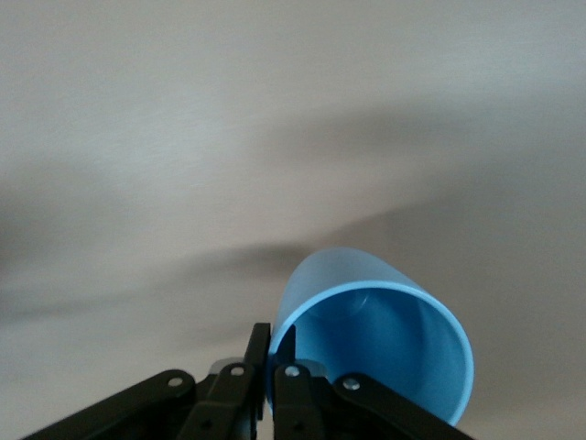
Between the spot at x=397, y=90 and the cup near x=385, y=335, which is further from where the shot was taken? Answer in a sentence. Of the two, the cup near x=385, y=335 and the spot at x=397, y=90, the farther is the spot at x=397, y=90.
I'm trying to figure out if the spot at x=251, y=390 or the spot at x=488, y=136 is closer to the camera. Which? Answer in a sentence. Between the spot at x=251, y=390 and the spot at x=488, y=136, the one that comes first in depth is the spot at x=251, y=390.
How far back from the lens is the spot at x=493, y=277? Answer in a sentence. In camera coordinates, the spot at x=493, y=277 has a depth of 29.2 centimetres.
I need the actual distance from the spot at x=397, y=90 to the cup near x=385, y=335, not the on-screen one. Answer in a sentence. From the spot at x=397, y=90 to the cup near x=385, y=335 it is 17.0 centimetres.
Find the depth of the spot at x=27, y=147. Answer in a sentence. The camera is separated from the spot at x=27, y=147 by 25.8 centimetres.
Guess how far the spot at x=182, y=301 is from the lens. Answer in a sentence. The z-distance from the camera to the spot at x=182, y=301 is 28.9 centimetres.
